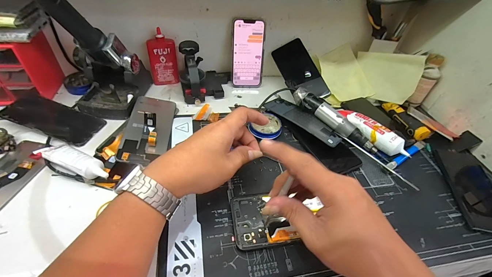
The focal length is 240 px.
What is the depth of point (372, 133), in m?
0.449
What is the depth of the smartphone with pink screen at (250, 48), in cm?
54.3
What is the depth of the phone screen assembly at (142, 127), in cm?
42.4
